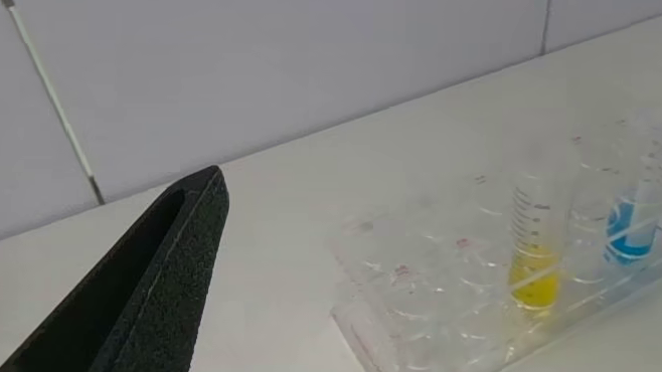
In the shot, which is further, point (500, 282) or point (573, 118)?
point (573, 118)

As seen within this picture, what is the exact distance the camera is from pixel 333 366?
1.235 ft

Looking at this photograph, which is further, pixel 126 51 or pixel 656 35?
pixel 656 35

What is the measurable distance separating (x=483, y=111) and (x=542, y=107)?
0.169 feet

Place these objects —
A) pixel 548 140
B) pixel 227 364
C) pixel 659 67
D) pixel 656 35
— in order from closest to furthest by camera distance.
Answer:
pixel 227 364 → pixel 548 140 → pixel 659 67 → pixel 656 35

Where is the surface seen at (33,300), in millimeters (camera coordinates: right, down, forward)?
(-183, 72, 437)

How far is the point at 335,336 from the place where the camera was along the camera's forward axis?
39.1 cm

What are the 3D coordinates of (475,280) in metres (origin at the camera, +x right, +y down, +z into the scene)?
(0.093, 0.060, 0.407)

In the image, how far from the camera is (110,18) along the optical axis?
424 millimetres

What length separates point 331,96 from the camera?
0.525 m

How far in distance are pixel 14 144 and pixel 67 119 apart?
35mm

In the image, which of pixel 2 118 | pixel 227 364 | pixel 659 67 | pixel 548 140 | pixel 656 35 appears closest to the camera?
pixel 227 364

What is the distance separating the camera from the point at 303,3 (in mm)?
468

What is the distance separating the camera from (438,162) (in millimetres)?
499

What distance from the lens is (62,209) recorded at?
48.9 centimetres

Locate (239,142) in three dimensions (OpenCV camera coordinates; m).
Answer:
(-0.067, -0.033, 0.516)

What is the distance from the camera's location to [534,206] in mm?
304

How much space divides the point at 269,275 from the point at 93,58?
0.175 meters

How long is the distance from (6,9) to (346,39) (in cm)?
21.8

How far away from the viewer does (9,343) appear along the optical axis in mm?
415

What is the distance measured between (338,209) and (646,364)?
0.229 meters

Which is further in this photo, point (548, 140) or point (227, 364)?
point (548, 140)

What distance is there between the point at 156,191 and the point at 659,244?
1.184 ft
